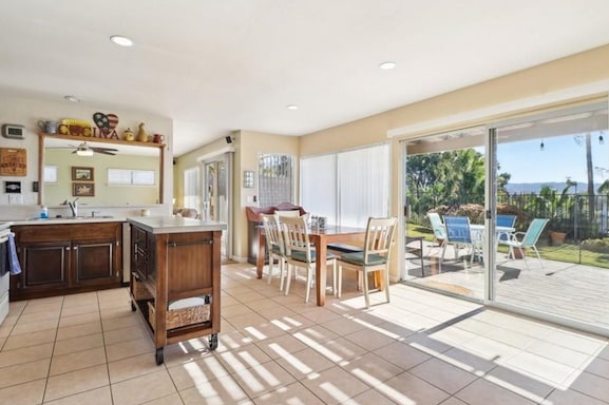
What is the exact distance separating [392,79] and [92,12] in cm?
264

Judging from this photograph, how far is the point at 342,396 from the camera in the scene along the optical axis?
6.16 ft

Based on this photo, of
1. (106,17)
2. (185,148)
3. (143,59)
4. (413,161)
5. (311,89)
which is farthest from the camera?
(185,148)

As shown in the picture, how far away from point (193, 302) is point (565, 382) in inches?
103

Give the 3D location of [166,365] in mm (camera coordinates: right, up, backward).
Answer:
(-980, -1155, -2220)

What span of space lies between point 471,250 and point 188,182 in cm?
731

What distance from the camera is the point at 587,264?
2.84 m

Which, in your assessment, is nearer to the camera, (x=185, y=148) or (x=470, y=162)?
(x=470, y=162)

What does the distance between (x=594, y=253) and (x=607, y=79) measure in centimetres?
148

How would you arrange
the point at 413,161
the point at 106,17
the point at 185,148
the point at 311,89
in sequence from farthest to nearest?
1. the point at 185,148
2. the point at 413,161
3. the point at 311,89
4. the point at 106,17

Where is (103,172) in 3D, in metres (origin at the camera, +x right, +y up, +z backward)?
(-2.88, 0.43, -4.48)

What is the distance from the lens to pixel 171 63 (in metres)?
2.92

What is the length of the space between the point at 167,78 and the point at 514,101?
356cm

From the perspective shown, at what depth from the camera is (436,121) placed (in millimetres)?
3806

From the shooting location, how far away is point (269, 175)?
5.99 metres

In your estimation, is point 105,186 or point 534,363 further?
point 105,186

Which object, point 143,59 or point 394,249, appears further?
point 394,249

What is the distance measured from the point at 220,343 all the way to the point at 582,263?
130 inches

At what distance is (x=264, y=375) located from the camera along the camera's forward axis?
6.86 feet

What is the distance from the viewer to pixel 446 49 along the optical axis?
2606 mm

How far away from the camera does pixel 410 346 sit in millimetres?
2500

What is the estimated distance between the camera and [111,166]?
452 centimetres

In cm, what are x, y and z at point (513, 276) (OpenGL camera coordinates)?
(221, -79, -331)
